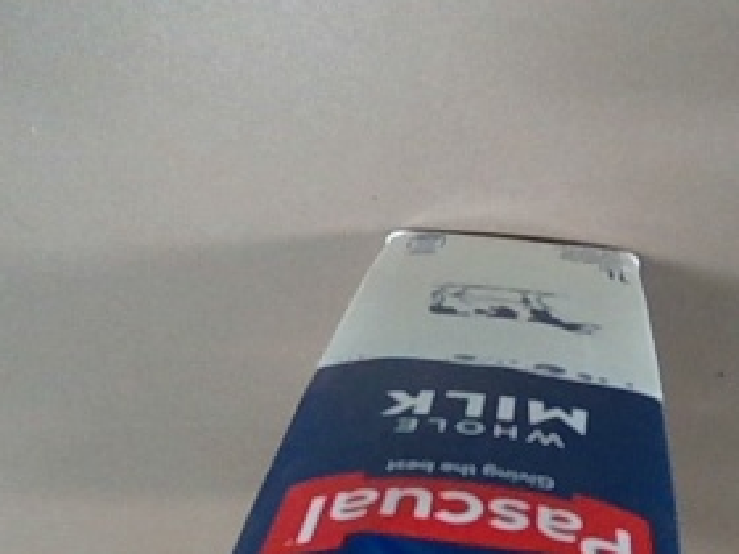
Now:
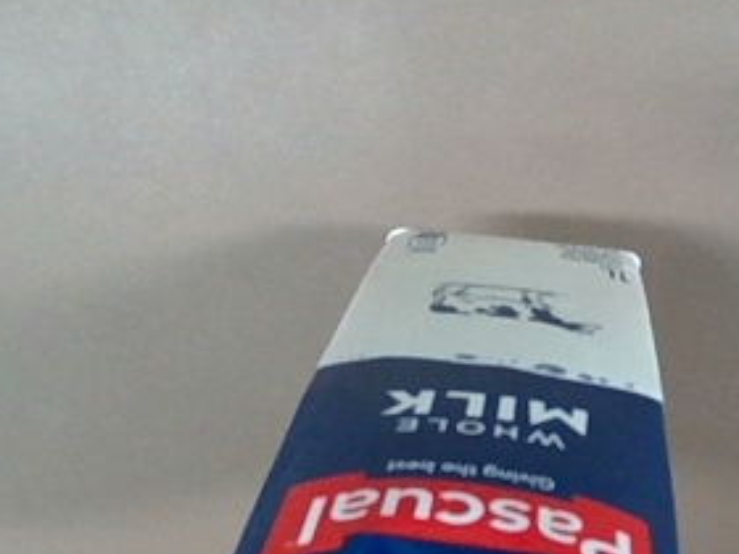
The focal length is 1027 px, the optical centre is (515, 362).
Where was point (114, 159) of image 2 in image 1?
[421, 111]
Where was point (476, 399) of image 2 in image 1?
moved
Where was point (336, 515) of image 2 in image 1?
moved
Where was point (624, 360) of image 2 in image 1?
moved
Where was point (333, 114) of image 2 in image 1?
[705, 84]
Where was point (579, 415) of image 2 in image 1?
moved
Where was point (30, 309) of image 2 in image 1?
[288, 283]
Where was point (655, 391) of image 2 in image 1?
moved
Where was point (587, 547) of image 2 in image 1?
moved
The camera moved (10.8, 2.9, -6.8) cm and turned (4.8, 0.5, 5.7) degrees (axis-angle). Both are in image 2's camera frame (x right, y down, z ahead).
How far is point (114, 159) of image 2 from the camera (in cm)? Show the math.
In image 1: (421, 111)
Lens distortion: small
With the camera's turn undone = (421, 111) rotated by (-4.8, -0.5, -5.7) degrees = (394, 211)
Parallax in x = 394 − 114 = 280 px
Pixels from centre = 394 − 515 = -121 px
Depth = (focal length × move right − pixels from centre × move ahead) / parallax = (1027 × 10.8 − (-121) × (-6.8)) / 280 = (11091.6 − 822.8) / 280 = 10268.8 / 280 = 36.7 cm
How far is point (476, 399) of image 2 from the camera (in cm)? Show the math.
In image 1: it moved, so can't triangulate
Depth by eye ≈ 18.5 cm
